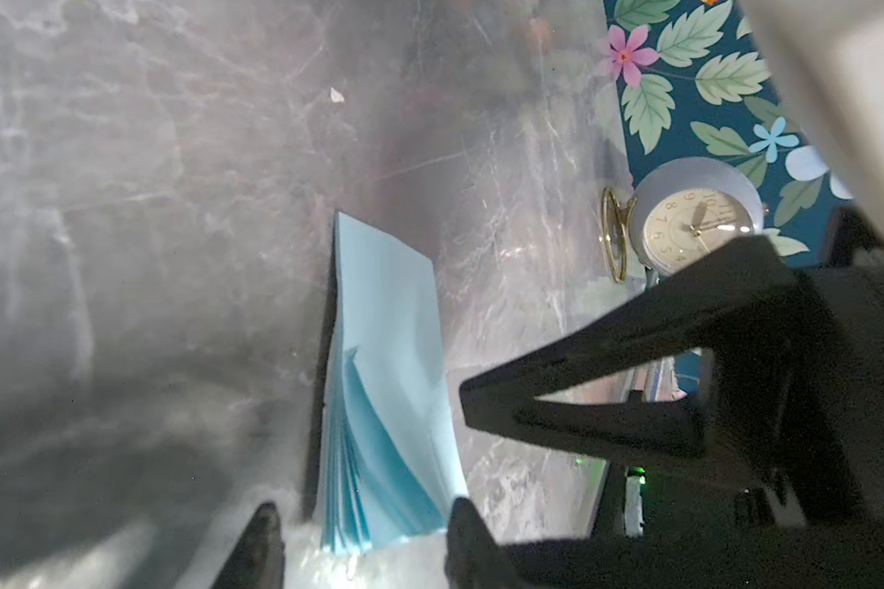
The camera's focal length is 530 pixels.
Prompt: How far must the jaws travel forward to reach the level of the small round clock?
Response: Roughly 288 mm.

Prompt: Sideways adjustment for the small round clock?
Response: It comes to 235 mm to the right.

